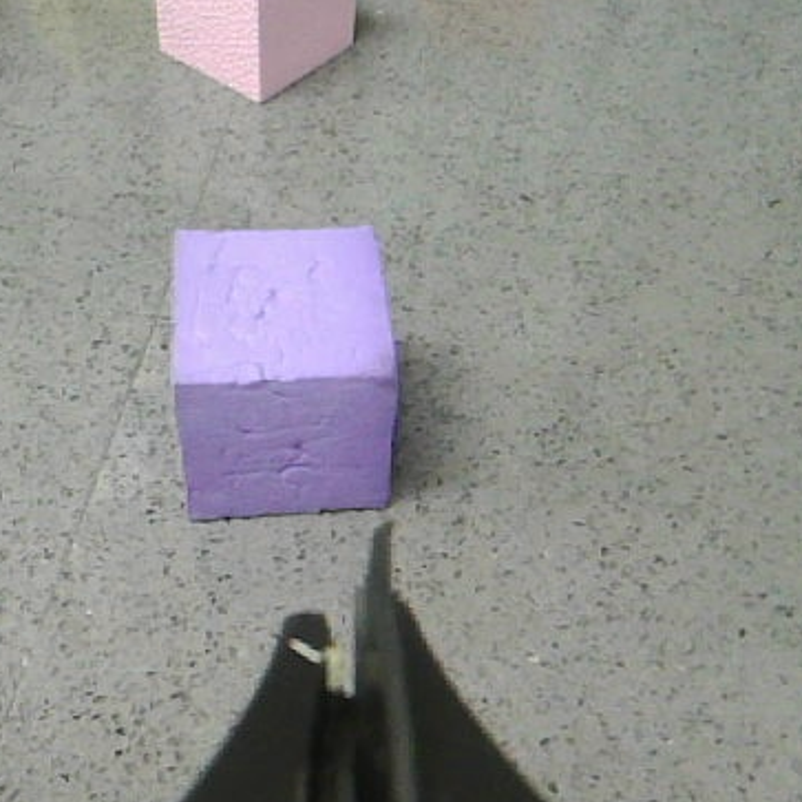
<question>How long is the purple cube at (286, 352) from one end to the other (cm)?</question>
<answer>About 8 centimetres, I think.</answer>
